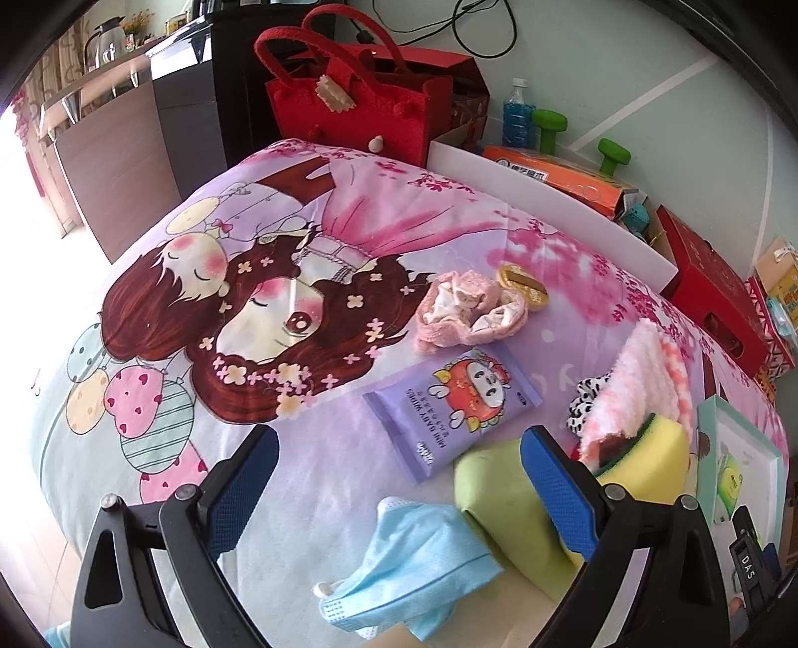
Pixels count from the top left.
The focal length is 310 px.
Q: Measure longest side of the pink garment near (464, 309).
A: Around 7.9 cm
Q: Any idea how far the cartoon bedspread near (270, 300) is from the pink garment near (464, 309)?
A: Around 14.9 cm
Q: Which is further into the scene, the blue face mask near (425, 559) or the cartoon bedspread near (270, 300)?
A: The cartoon bedspread
